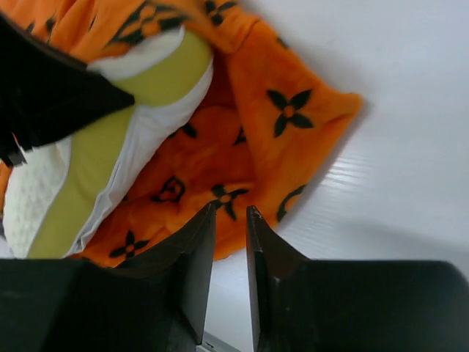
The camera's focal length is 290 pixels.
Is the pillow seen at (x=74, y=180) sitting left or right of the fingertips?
left
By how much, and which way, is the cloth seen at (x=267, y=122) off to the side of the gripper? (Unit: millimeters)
29 to the right
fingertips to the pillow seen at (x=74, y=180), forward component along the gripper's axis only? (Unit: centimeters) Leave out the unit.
8
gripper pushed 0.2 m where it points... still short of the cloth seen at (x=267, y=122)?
Nope
